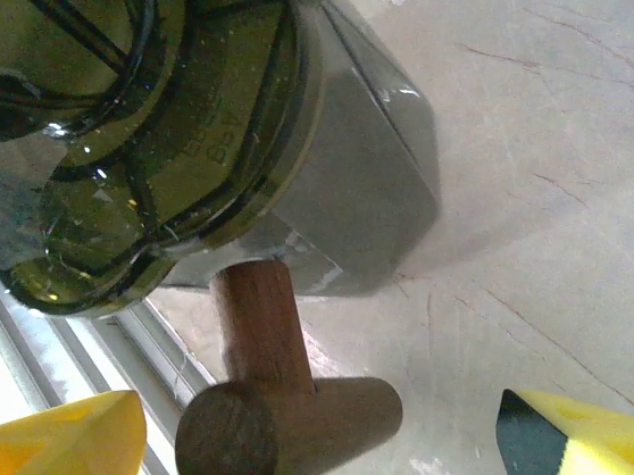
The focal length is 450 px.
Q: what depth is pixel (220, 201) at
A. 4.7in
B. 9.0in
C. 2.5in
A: C. 2.5in
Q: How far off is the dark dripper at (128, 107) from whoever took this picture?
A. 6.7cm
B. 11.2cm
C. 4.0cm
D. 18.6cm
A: A. 6.7cm
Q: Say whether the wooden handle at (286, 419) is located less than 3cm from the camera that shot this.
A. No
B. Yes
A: A. No
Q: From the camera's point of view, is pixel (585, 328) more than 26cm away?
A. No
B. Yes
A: A. No
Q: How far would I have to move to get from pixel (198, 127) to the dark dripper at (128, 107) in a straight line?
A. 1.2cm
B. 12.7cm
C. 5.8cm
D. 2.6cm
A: A. 1.2cm
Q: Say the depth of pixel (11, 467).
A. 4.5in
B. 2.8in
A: B. 2.8in
